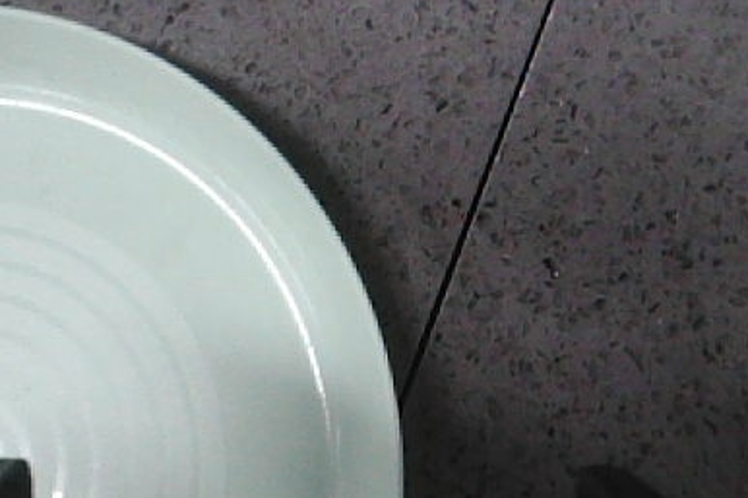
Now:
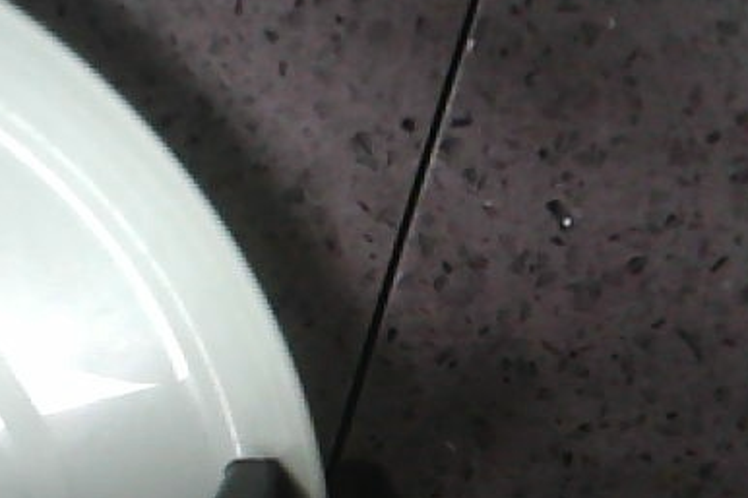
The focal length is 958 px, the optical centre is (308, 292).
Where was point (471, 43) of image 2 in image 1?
[498, 157]
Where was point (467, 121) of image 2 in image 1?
[494, 203]
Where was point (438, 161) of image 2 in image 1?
[475, 227]
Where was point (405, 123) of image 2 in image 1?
[455, 202]
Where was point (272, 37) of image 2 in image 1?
[376, 144]
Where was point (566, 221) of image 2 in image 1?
[554, 270]
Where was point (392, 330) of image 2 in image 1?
[437, 329]
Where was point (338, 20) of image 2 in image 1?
[417, 137]
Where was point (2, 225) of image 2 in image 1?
[203, 237]
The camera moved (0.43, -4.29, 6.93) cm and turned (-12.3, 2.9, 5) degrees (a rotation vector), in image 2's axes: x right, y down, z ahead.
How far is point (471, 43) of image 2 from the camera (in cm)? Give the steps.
Same point in image 1: (498, 157)
Lens distortion: small
Without the rotation = (498, 157) rotated by (12.3, -2.9, -5) degrees = (435, -76)
Shift in y = -76 - 43 = -119 px
Pixels from centre = -76 - 292 = -368 px
Depth = (focal length * move down - pixels from centre * move ahead) / shift = (958 * (-4.29) - (-368) * 6.93) / (-119) = (-4109.82 - (-2550.24)) / (-119) = -1559.58 / (-119) = 13.1 cm
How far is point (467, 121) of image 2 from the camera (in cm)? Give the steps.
Same point in image 1: (494, 203)
Lens distortion: small
Without the rotation = (494, 203) rotated by (12.3, -2.9, -5) degrees = (433, -25)
Shift in y = -25 - 121 = -146 px
Pixels from centre = -25 - 292 = -317 px
Depth = (focal length * move down - pixels from centre * move ahead) / shift = (958 * (-4.29) - (-317) * 6.93) / (-146) = (-4109.82 - (-2196.81)) / (-146) = -1913.01 / (-146) = 13.1 cm
